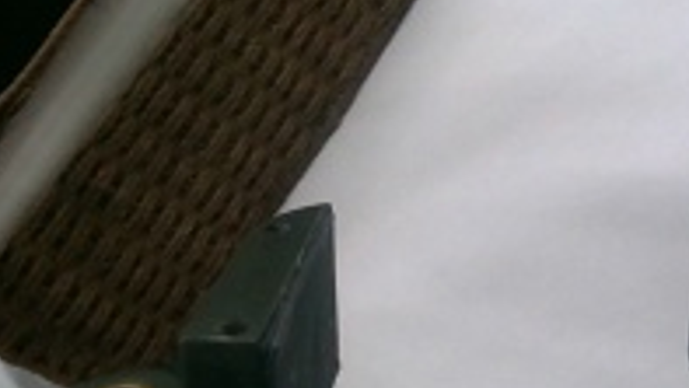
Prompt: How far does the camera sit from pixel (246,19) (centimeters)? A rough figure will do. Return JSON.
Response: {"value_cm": 41}

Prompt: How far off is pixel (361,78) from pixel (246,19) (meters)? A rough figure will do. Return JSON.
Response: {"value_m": 0.07}

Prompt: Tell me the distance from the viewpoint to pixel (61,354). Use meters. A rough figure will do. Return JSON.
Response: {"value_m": 0.38}

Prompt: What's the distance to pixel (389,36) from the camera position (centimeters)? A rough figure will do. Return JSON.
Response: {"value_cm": 45}

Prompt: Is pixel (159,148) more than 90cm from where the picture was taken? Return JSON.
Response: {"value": false}

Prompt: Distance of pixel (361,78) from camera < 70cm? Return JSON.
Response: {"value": true}

